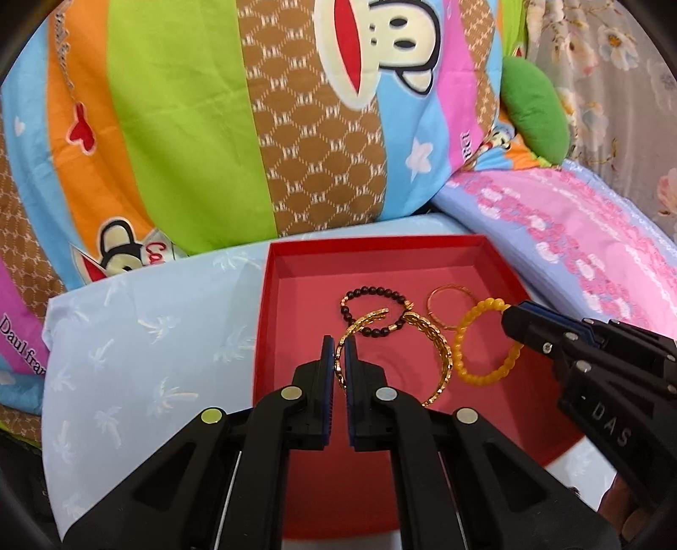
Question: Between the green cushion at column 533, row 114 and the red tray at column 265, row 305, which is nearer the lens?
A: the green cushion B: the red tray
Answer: B: the red tray

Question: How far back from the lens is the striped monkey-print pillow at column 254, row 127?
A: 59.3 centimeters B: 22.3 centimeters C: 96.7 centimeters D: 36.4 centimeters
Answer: B: 22.3 centimeters

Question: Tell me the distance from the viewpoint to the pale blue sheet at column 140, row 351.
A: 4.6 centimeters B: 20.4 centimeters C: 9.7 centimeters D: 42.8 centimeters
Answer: B: 20.4 centimeters

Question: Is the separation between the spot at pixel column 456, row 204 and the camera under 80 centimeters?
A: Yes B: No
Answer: A: Yes

